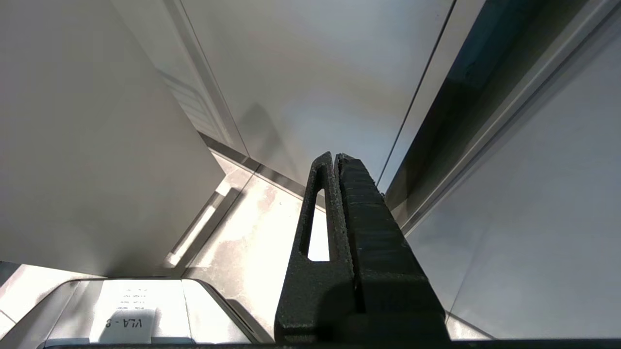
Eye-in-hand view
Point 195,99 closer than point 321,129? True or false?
false
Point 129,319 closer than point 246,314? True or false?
true
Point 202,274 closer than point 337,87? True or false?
false
